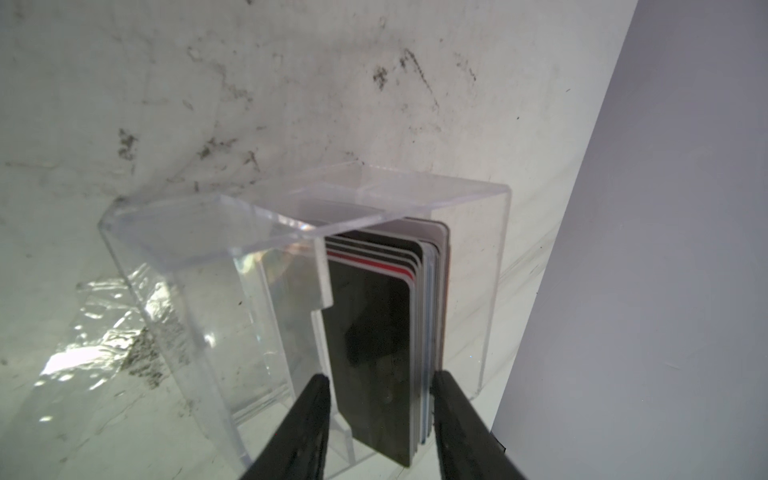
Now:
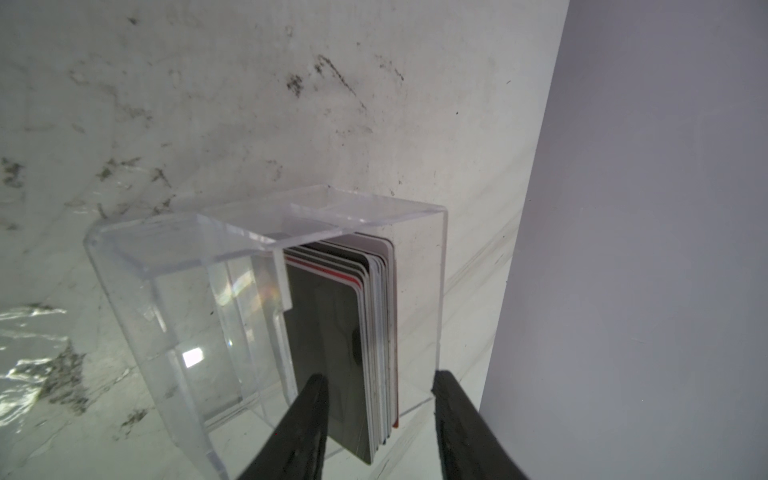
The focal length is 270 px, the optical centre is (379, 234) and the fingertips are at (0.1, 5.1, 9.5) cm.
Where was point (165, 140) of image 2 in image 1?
[261, 123]
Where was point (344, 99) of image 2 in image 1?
[421, 95]
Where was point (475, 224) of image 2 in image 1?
[517, 232]
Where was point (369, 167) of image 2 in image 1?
[433, 166]
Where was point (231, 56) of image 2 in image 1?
[328, 43]
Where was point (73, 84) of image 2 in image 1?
[189, 60]
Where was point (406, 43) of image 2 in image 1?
[483, 42]
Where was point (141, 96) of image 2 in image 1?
[246, 77]
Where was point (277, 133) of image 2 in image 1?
[358, 125]
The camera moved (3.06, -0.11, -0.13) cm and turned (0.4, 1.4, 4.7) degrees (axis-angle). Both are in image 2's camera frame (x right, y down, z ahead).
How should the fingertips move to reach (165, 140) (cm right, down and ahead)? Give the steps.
In image 1: (261, 123)
Lens distortion: small
Without the rotation = (261, 123) rotated by (-0.4, -1.4, -4.7) degrees = (245, 134)
Parallax in x = 245 - 165 = 80 px
Pixels from centre = 245 - 379 = -134 px
Depth = (focal length · move right - pixels from centre · move ahead) / parallax = (270 · 3.06 - (-134) · (-0.13)) / 80 = (826.2 - 17.42) / 80 = 808.78 / 80 = 10.1 cm
Right of the camera ≈ -8.0 cm
Down from the camera ≈ -3.3 cm
From the fingertips = (right, down, depth) - fingertips = (-8.0, -3.3, 10.1) - (0.1, 5.1, 9.5) = (-8.1, -8.4, 0.6) cm
Is that point where the fingertips would close? no
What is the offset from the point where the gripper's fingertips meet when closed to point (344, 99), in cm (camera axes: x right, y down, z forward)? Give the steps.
In image 1: (421, 95)
Lens distortion: small
Without the rotation = (421, 95) rotated by (-0.4, -1.4, -4.7) degrees = (403, 95)
Parallax in x = 403 - 344 = 59 px
Pixels from centre = 403 - 379 = 24 px
Depth = (focal length · move right - pixels from centre · move ahead) / parallax = (270 · 3.06 - 24 · (-0.13)) / 59 = (826.2 - (-3.12)) / 59 = 829.32 / 59 = 14.1 cm
Right of the camera ≈ -1.8 cm
Down from the camera ≈ -6.6 cm
From the fingertips = (right, down, depth) - fingertips = (-1.8, -6.6, 14.1) - (0.1, 5.1, 9.5) = (-1.9, -11.7, 4.6) cm
Is that point where the fingertips would close? no
